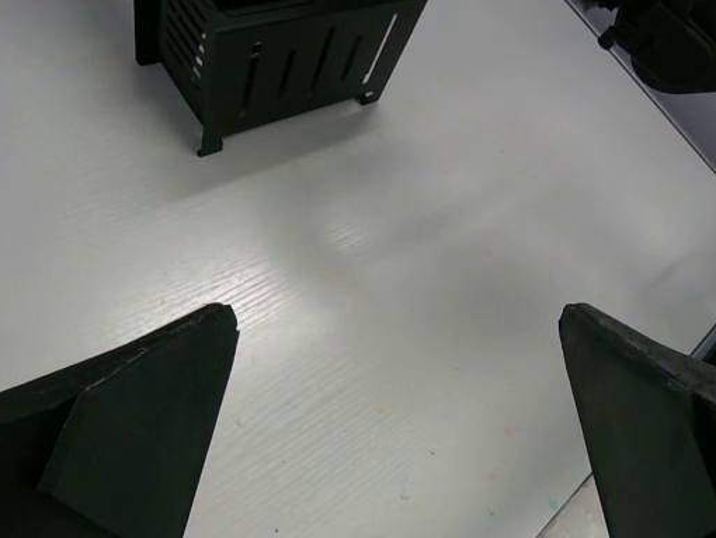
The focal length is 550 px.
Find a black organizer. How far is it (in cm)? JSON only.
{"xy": [247, 24], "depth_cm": 34.3}
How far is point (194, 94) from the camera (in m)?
0.43
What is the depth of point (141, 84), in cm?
44.1
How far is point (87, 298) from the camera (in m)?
0.35
